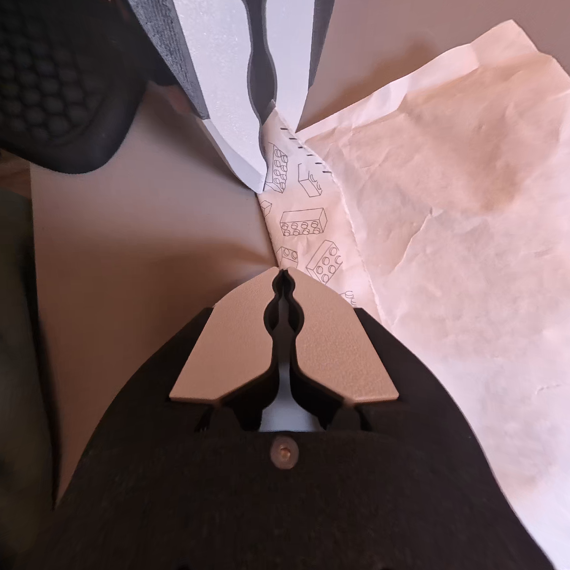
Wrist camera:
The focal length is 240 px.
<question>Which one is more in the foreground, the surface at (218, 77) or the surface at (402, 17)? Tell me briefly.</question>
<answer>Closer: the surface at (218, 77)</answer>
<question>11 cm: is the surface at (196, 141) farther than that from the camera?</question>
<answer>Yep.</answer>
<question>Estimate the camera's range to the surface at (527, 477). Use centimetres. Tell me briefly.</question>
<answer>Looks like 10.6 cm.</answer>
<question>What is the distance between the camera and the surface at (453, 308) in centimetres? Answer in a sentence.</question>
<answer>It's roughly 11.3 cm from the lens.</answer>
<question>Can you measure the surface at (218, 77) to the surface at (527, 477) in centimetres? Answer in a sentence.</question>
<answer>That's roughly 21.6 cm.</answer>
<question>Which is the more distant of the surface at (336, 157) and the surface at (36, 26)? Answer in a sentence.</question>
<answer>My answer is the surface at (36, 26).</answer>
